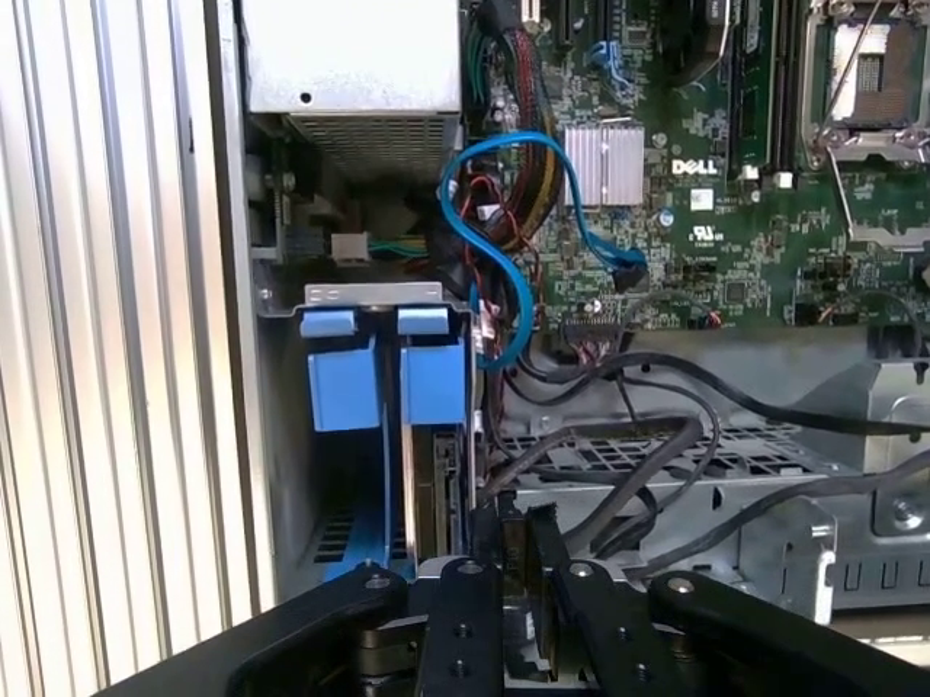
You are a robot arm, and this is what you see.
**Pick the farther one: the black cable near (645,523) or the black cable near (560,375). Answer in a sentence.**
In this photo, of the black cable near (645,523) and the black cable near (560,375), the more distant one is the black cable near (560,375).

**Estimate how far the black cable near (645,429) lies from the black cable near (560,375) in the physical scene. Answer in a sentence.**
The black cable near (560,375) and the black cable near (645,429) are 6.1 cm apart.

